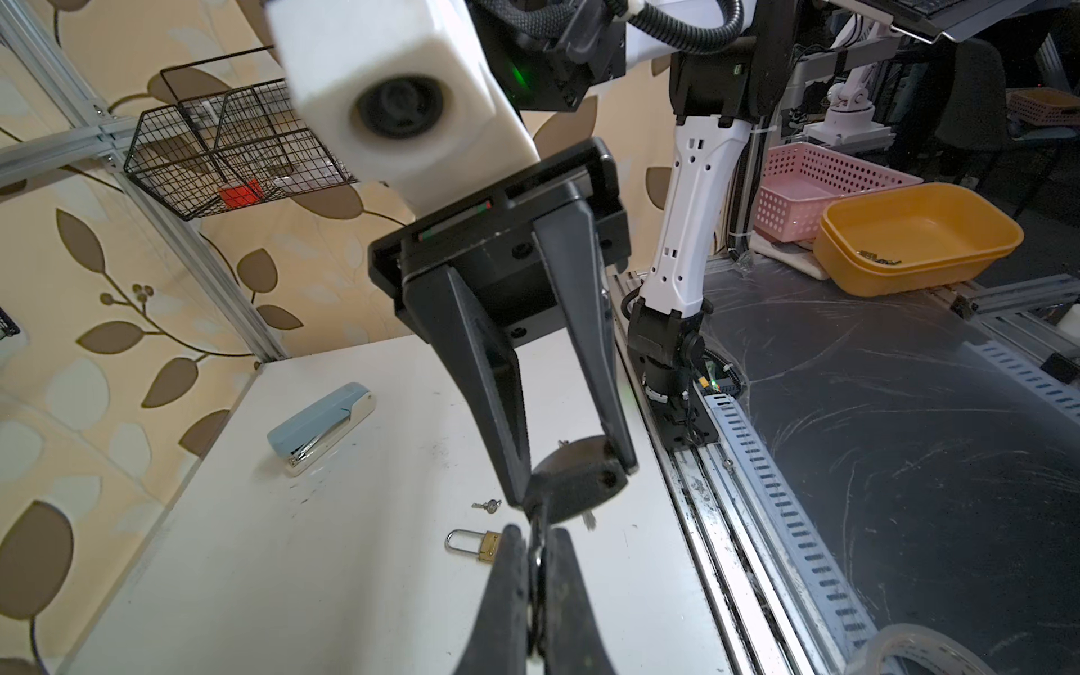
To line the held padlock up vertically with the blue stapler in the picture, must the held padlock slide to the left?
[A] no
[B] yes
-> [B] yes
If the held padlock is to end up where the blue stapler is now, must it go right or left in the camera view?
[A] right
[B] left
-> [B] left
If someone said the blue stapler is nearer the camera than the held padlock, would they be wrong or right?
[A] wrong
[B] right
-> [A] wrong
With one ping from a sonar on the camera, would it pick up the echo off the blue stapler before the one off the held padlock?
[A] no
[B] yes
-> [A] no
